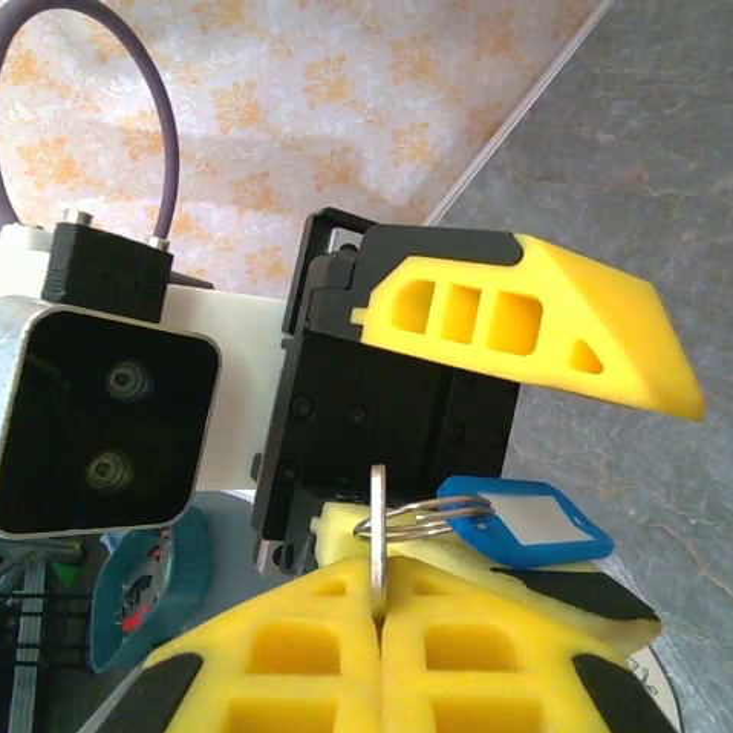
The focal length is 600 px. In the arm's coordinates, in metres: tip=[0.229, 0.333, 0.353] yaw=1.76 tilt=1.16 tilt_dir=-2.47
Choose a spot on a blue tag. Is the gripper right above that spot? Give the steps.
Blue tag: at (530, 527)
Spot straight below the gripper: right of the image
Error right in the image: about 0.002 m
Error up in the image: about 0.015 m
Image right, in the arm's axes = (cos(yaw), sin(yaw)) = (cos(1.76), sin(1.76)) = (-0.188, 0.982)
Image up, in the arm's axes = (-sin(yaw), cos(yaw)) = (-0.982, -0.188)
Move = error right * image right + error up * image up = 0.002 * (-0.188, 0.982) + 0.015 * (-0.982, -0.188) = (-0.015, -0.001) m
Target = tip + move = (0.229, 0.333) + (-0.015, -0.001) = (0.214, 0.332) m
Distance to move = sqrt((-0.015)^2 + (-0.001)^2) = 0.015 m
Lined up (within 0.02 m)? 0.015 < 0.02, so yes
